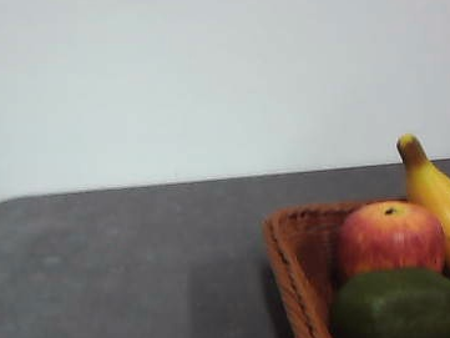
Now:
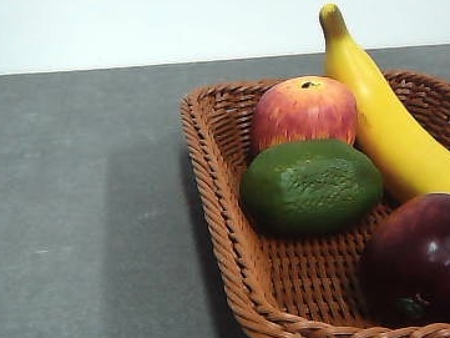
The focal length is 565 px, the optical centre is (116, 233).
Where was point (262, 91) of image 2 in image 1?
[344, 214]
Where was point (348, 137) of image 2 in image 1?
[436, 263]
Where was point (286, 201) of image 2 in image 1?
[379, 331]
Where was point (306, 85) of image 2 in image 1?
[389, 211]
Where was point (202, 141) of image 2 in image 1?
[287, 266]
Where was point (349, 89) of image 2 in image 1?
[434, 214]
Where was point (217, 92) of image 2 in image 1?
[298, 215]
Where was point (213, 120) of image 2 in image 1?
[296, 241]
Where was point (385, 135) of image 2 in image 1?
out of view
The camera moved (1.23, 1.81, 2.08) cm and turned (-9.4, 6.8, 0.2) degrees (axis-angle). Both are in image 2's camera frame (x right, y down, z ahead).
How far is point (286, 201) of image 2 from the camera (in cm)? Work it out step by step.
Same point in image 1: (379, 331)
Lens distortion: small
With the camera's turn undone = (379, 331) rotated by (9.4, -6.8, -0.2) degrees = (298, 234)
Disparity in y = 234 − 201 = 33 px
Pixels from centre = 234 − 233 = 1 px
Depth = (focal length × move down − pixels from centre × move ahead) / disparity = (565 × 1.81 − 1 × 2.08) / 33 = (1022.65 − 2.08) / 33 = 1020.57 / 33 = 30.9 cm
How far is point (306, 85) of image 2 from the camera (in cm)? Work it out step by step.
Same point in image 1: (389, 211)
Lens distortion: small
With the camera's turn undone = (389, 211) rotated by (9.4, -6.8, -0.2) degrees = (314, 119)
Disparity in y = 119 − 85 = 34 px
Pixels from centre = 119 − 233 = -114 px
Depth = (focal length × move down − pixels from centre × move ahead) / disparity = (565 × 1.81 − (-114) × 2.08) / 34 = (1022.65 − (-237.12)) / 34 = 1259.77 / 34 = 37.1 cm
